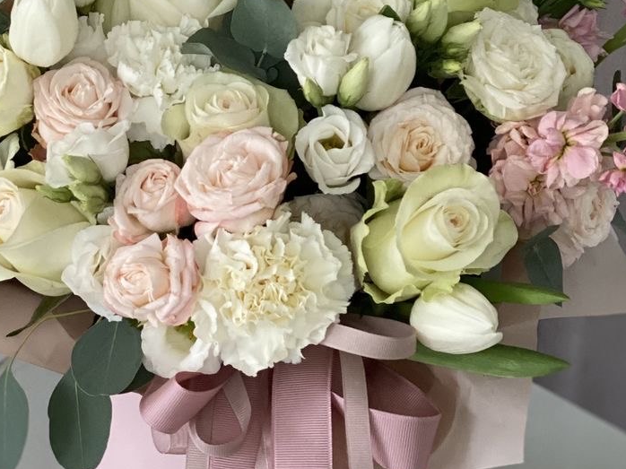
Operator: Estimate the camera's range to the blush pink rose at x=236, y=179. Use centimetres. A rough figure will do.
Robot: Approximately 97 cm.
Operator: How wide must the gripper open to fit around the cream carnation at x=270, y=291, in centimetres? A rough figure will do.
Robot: Around 8 cm across.
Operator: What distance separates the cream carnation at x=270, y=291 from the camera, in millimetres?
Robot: Its depth is about 967 mm.
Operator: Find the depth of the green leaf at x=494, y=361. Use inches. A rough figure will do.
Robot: Approximately 40 in.
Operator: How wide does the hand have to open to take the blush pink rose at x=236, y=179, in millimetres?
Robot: Approximately 52 mm.
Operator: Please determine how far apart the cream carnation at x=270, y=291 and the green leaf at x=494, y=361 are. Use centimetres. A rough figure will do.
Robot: I'd say 12 cm.
